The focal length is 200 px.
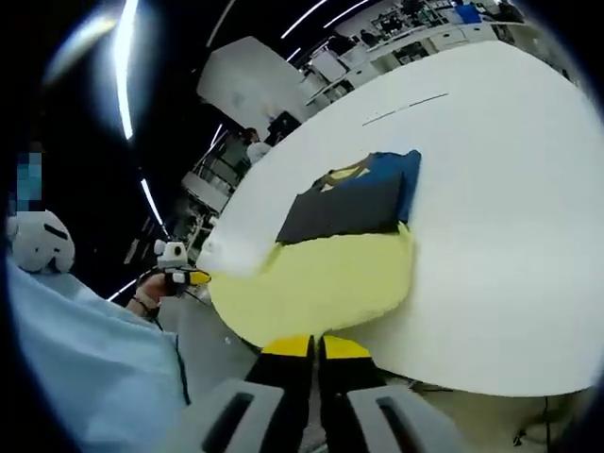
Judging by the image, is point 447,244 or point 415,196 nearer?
point 447,244

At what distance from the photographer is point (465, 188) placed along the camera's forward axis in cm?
19.3

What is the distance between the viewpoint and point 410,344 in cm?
16.3

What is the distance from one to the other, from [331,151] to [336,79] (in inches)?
81.88

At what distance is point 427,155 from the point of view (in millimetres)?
275

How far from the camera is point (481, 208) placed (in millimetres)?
164

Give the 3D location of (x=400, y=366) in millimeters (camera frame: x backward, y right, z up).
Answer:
(-157, 89, -127)

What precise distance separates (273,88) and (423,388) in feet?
10.671

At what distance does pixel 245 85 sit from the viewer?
2.169 meters

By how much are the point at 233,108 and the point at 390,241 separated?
11.533 feet

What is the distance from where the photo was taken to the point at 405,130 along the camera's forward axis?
13.88 inches

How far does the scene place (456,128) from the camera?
0.246 m

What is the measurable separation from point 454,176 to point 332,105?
987 mm

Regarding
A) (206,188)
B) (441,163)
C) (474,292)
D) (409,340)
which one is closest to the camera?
(474,292)

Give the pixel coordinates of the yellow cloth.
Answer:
[320,283]

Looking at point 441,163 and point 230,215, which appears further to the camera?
point 230,215

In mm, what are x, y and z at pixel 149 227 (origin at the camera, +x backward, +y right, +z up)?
(-4456, -4795, 375)

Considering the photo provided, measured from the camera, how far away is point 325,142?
25.84 inches
